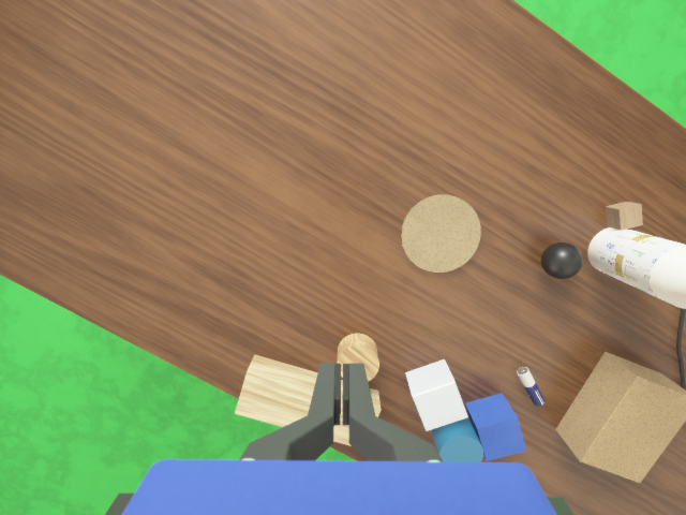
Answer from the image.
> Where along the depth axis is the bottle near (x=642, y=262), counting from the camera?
around 36.2 centimetres
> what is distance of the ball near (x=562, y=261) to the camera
around 40.7 centimetres
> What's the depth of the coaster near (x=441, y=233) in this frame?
around 43.5 centimetres
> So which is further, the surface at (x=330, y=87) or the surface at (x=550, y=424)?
the surface at (x=550, y=424)
